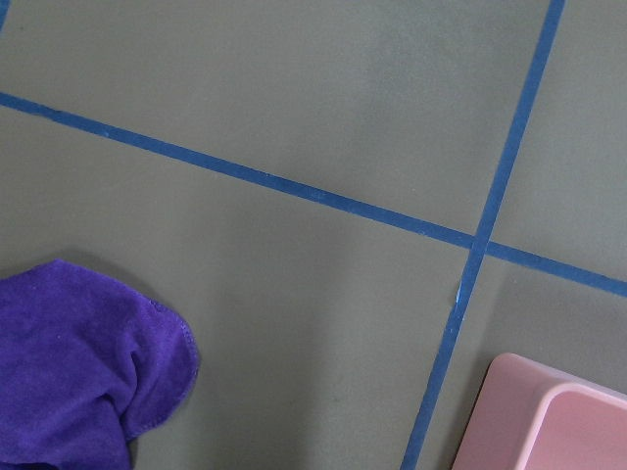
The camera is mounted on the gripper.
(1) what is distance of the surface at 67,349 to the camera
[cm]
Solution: About 32.4 cm.
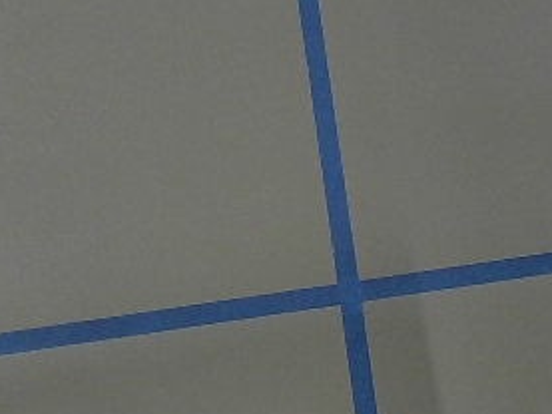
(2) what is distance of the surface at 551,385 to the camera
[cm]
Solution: About 40.6 cm.
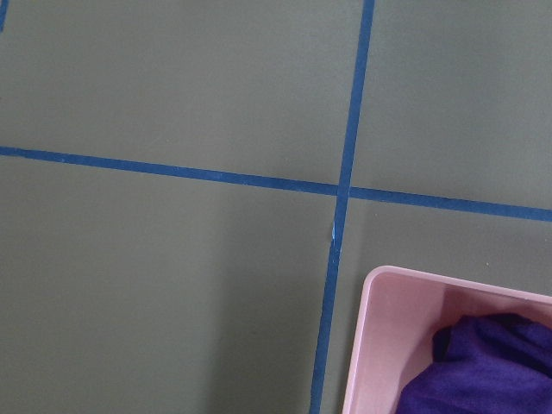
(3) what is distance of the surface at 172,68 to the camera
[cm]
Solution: About 40.1 cm.
